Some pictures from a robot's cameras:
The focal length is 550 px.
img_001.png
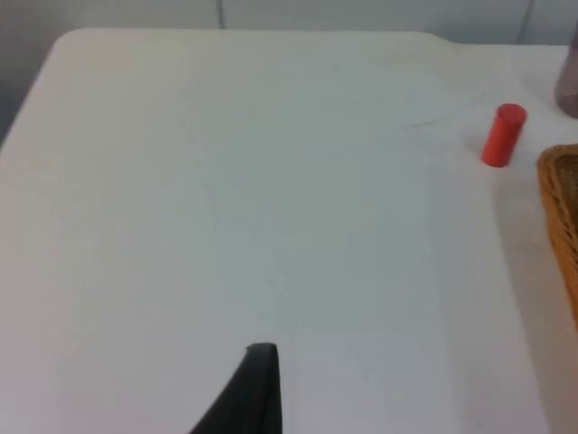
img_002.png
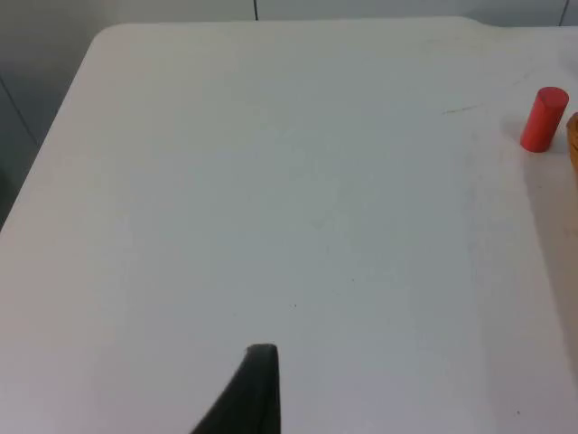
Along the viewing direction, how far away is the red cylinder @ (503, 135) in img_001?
Maybe 56.0 centimeters.
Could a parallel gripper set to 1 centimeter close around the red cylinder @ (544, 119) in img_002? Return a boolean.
False
